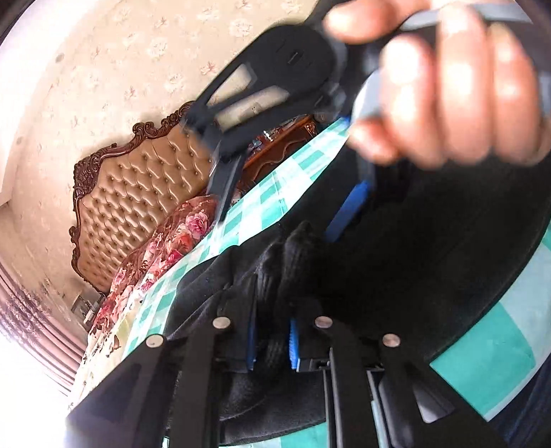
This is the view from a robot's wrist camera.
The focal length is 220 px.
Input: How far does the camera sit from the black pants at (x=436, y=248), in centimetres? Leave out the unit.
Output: 12.1
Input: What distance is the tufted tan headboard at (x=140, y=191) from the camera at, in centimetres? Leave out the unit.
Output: 143.0
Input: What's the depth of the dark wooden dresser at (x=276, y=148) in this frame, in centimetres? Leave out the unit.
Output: 110.0
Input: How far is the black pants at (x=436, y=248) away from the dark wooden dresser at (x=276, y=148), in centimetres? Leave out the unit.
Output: 106.5
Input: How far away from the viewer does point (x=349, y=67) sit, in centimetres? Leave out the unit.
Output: 8.8
